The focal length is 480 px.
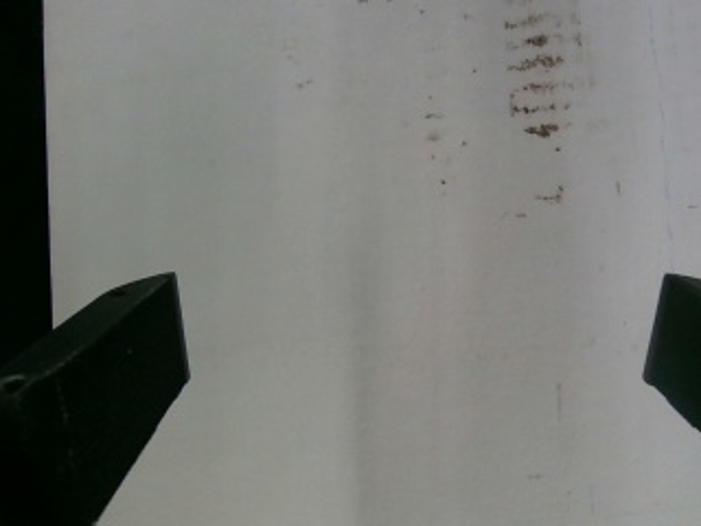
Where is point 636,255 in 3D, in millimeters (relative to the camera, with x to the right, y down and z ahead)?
(141, -4, 229)

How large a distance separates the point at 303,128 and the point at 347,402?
0.434ft

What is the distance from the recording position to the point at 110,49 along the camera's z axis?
0.757 feet

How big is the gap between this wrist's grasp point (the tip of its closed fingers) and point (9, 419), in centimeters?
7.7

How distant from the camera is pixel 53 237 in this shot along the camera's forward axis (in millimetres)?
227

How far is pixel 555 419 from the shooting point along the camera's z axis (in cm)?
22.6

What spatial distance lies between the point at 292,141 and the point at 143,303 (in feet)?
0.53

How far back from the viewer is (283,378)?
226 millimetres

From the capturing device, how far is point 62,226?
228mm

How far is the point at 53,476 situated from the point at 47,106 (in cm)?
22.2

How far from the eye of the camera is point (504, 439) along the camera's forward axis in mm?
225

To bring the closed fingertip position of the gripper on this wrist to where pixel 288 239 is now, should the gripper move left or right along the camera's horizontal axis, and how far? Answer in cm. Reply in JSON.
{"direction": "left", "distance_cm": 4.3}

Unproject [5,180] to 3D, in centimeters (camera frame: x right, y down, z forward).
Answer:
(-16.3, -3.9, 23.1)

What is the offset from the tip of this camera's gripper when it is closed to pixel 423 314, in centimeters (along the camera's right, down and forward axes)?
(2.2, 1.8, 11.5)

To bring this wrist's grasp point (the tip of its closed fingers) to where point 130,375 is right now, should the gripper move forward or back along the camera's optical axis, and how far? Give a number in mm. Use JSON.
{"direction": "back", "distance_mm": 34}

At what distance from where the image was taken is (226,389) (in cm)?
22.6

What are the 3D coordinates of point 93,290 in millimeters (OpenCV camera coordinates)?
(-120, 13, 227)

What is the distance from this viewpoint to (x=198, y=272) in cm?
22.7

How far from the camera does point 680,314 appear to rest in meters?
0.09

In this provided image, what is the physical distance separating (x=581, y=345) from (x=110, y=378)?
0.22 m

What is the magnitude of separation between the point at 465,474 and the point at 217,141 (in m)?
0.20

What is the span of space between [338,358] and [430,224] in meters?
0.08
